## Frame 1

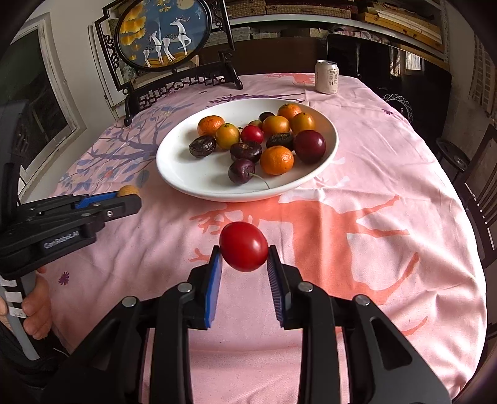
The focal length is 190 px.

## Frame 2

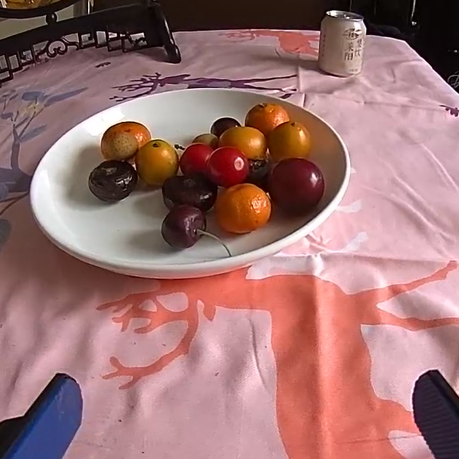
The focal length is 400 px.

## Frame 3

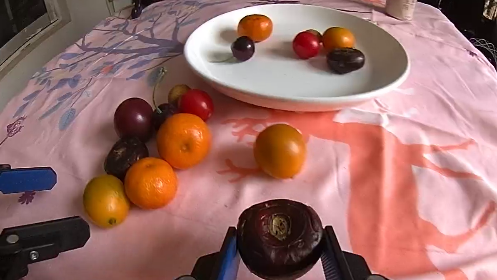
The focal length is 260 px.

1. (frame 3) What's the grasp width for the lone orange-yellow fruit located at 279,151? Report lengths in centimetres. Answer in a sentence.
The lone orange-yellow fruit located at 279,151 has a width of 3.6 cm.
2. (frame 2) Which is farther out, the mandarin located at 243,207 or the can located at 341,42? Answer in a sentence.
Of the mandarin located at 243,207 and the can located at 341,42, the more remote from the camera is the can.
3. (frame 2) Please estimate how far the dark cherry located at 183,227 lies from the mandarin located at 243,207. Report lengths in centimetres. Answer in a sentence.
Measured in 3D, the distance from the dark cherry located at 183,227 to the mandarin located at 243,207 is 4.1 cm.
